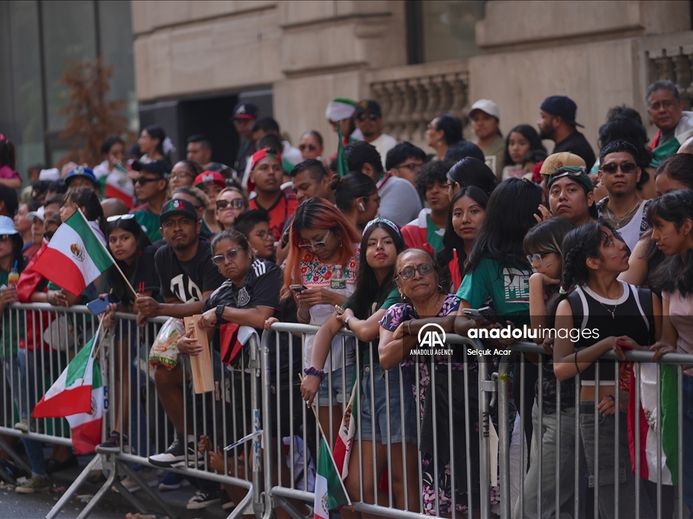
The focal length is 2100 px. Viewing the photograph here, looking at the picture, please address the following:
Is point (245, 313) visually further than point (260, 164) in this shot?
No

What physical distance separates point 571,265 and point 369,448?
89.3 inches

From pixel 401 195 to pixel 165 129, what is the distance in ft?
57.2

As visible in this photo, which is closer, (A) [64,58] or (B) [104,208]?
(B) [104,208]

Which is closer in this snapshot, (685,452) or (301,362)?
(685,452)

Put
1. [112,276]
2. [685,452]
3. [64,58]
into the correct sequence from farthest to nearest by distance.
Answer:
1. [64,58]
2. [112,276]
3. [685,452]

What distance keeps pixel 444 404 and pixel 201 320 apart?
2.90 m

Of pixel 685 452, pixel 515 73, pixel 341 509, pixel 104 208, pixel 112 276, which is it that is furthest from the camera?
pixel 515 73

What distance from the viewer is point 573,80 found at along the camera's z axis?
70.2 feet

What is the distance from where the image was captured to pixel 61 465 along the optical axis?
16.9 metres

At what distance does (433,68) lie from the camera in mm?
24922

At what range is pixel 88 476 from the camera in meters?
14.8

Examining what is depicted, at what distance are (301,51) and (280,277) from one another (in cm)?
1535

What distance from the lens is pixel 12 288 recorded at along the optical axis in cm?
1659

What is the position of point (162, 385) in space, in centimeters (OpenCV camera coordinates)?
(-119, 82, 1366)

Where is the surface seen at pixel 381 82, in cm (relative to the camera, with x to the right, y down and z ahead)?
(44, -222, 2630)

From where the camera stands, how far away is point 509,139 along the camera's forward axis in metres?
17.7

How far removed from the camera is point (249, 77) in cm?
3028

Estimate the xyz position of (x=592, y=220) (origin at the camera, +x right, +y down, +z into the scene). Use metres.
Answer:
(1.26, -0.20, 10.78)

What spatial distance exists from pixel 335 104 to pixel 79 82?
49.3 ft

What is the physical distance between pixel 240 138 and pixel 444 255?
71.9ft

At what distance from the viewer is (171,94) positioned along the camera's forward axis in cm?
3266

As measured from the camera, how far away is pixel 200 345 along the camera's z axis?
13.0m
